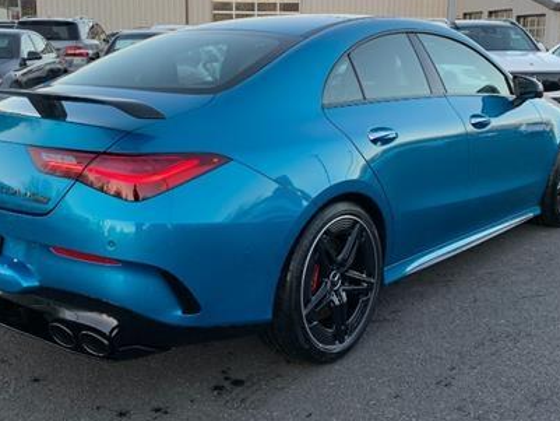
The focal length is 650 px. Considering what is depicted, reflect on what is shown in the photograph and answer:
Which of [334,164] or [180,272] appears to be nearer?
[180,272]

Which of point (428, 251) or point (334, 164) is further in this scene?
point (428, 251)

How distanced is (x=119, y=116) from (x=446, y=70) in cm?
211

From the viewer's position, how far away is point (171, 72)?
306 cm

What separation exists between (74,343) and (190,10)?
1118 inches

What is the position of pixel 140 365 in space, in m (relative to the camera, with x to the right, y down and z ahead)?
(-0.63, 0.70, 2.99)

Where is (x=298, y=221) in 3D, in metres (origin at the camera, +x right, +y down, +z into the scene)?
(0.07, 0.04, 2.61)

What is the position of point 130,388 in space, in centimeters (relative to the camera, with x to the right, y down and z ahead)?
(-64, 75, 280)

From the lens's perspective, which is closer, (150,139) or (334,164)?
(150,139)

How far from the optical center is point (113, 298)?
89.2 inches

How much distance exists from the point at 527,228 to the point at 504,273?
1084 mm

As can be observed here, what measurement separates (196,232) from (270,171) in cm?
41

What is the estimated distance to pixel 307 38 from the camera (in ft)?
10.00

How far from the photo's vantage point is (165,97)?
8.68 ft

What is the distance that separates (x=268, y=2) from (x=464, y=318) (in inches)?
1091

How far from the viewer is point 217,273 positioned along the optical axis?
2387mm

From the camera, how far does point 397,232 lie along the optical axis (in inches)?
128

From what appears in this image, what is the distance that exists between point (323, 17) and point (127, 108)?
1555 mm

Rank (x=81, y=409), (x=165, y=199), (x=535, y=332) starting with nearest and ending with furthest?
1. (x=165, y=199)
2. (x=81, y=409)
3. (x=535, y=332)

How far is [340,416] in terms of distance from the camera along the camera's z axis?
8.57ft

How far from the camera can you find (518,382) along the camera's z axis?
113 inches

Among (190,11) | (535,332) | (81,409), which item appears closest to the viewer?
(81,409)

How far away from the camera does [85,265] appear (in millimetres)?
2278
